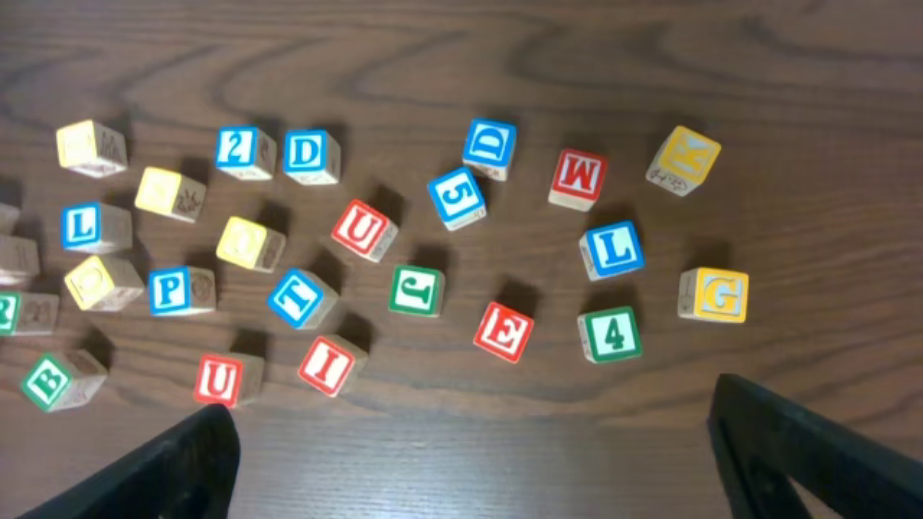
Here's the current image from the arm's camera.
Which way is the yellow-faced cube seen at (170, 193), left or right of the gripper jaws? left
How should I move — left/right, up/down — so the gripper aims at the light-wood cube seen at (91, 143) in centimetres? left 27.4cm, then up 0.5cm
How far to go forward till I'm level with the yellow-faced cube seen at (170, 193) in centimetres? 24.7cm
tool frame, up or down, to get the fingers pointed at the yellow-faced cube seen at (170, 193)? down
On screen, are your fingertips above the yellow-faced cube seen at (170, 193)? no
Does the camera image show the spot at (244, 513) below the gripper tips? yes
